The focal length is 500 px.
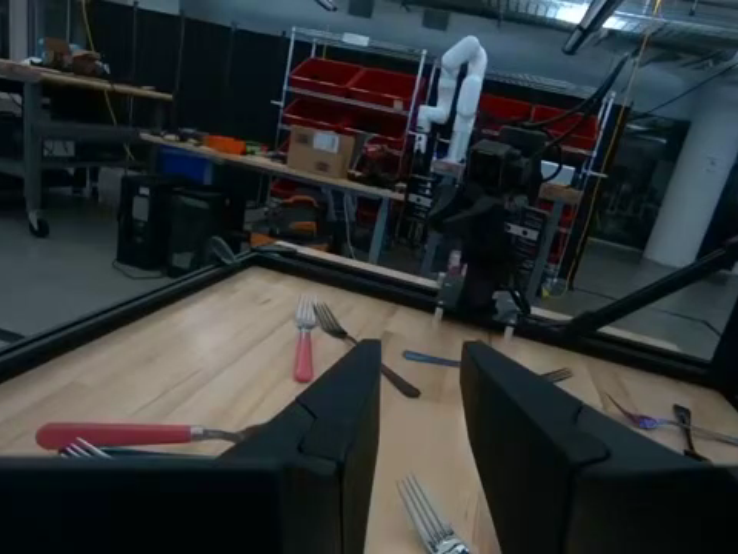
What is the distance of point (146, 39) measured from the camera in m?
4.814

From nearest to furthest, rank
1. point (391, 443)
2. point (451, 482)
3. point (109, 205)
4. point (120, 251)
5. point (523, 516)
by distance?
point (523, 516), point (451, 482), point (391, 443), point (120, 251), point (109, 205)

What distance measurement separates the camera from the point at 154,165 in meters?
3.417

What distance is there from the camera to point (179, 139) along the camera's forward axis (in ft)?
10.279

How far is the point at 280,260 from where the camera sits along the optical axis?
82.0cm

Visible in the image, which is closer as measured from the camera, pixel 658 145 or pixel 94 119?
pixel 94 119

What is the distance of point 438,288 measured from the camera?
2.746 ft

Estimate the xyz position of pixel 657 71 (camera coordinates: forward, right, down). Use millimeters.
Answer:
(4683, 2775, -1976)

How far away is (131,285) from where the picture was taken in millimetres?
2795

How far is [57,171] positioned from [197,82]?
5.219 ft

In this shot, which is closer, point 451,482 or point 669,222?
point 451,482

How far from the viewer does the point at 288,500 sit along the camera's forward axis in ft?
0.116

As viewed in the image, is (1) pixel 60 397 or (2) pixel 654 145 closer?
(1) pixel 60 397

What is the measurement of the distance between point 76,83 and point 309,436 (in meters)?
3.914

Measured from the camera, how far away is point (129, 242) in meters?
3.071

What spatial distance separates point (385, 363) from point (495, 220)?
0.210m

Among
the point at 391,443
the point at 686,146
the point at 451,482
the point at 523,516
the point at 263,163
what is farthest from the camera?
the point at 686,146

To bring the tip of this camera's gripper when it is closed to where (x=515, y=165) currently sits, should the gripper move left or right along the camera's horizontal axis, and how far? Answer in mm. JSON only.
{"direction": "right", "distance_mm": 159}

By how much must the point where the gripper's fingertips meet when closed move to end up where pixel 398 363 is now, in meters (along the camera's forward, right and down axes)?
(0.470, 0.022, 0.081)

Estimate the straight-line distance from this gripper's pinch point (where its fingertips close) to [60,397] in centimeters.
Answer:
39.7

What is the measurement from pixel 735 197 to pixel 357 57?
12.862ft

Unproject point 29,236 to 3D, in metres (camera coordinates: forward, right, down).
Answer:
(3.219, -2.161, -0.259)

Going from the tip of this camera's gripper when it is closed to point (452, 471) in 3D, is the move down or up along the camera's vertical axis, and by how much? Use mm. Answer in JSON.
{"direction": "down", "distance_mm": 140}

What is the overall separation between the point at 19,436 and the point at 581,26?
196.38 inches

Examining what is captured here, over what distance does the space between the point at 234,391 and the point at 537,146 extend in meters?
0.453

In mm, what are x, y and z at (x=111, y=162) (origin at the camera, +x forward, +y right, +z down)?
(3739, -1908, -849)

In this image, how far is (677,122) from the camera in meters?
4.715
